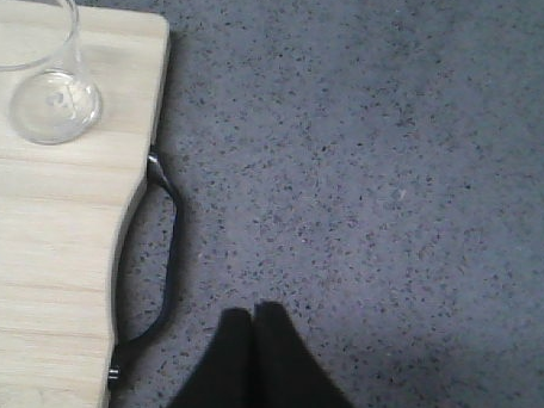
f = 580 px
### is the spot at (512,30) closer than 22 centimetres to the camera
No

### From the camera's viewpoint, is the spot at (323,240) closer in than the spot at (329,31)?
Yes

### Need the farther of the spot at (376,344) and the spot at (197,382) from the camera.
spot at (376,344)

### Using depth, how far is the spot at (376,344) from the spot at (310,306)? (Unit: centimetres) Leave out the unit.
3.4

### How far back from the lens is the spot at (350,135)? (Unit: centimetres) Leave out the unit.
31.6

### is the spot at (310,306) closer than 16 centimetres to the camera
No

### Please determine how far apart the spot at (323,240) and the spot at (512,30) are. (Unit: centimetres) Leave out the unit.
19.0

